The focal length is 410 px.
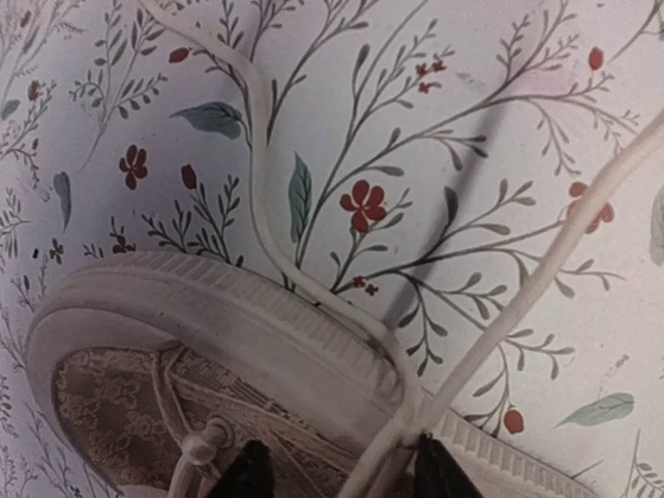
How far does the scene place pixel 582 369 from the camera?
0.378ft

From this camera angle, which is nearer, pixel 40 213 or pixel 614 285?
pixel 614 285

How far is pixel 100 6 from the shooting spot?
14.7 cm

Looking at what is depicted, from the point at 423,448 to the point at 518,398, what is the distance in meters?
0.068

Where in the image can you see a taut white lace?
[535, 282]

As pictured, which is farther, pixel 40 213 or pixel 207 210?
pixel 40 213

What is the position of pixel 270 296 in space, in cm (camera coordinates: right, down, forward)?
(-1.9, 1.4, 12.2)

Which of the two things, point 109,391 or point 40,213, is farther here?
point 40,213

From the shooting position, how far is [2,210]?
18.1 cm

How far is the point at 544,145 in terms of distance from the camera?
0.111 meters

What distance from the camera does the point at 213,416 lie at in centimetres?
9.8

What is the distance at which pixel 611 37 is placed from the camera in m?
0.099

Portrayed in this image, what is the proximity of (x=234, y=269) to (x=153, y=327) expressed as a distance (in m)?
0.038

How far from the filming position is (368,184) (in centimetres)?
12.7

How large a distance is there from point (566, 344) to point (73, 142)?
0.218 m

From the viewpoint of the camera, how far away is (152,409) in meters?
0.106

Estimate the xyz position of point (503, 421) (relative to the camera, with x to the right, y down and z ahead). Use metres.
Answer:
(0.060, 0.060, 0.125)

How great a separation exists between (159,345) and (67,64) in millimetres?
154
